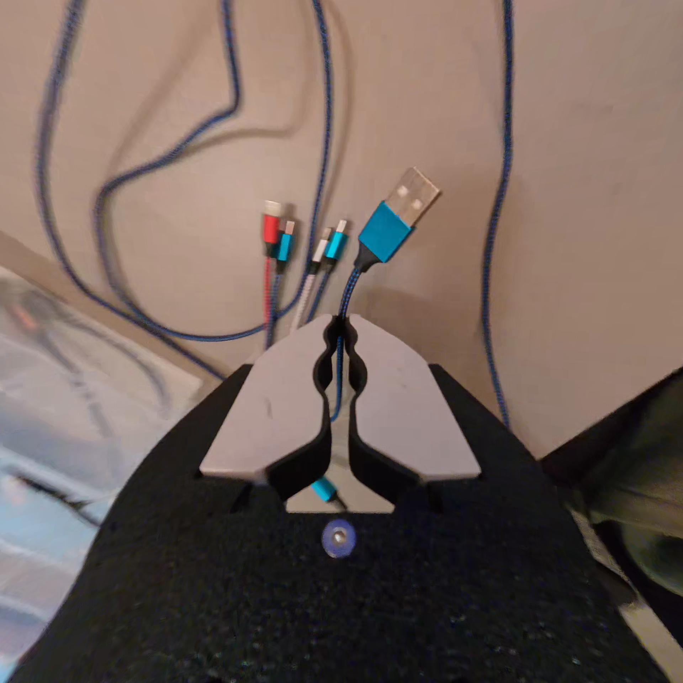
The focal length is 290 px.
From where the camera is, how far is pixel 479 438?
7.1cm

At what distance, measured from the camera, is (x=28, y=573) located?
0.222 metres

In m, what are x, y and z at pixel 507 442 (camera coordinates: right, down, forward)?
(0.040, 0.025, 0.070)

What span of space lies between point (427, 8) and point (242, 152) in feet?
0.344

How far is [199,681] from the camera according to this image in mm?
36

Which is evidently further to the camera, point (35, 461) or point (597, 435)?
point (597, 435)

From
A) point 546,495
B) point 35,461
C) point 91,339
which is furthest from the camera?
point 35,461

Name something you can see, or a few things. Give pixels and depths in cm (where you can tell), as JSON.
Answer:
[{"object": "teal USB-A plug", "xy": [397, 216], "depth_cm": 11.4}, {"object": "blue braided USB cable", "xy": [347, 292]}, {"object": "clear plastic bin", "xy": [55, 369]}]

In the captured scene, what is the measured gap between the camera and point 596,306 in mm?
178

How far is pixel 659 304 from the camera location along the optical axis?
0.176 m

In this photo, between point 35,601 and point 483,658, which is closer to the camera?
point 483,658

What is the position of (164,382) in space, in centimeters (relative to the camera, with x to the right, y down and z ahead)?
(-13.4, 3.1, 21.7)

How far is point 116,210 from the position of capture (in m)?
0.167

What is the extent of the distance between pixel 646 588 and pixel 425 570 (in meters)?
0.479

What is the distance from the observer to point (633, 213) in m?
0.156

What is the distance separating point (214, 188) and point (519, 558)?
194 mm

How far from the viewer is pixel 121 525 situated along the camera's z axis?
54mm

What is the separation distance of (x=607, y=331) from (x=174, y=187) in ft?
0.912
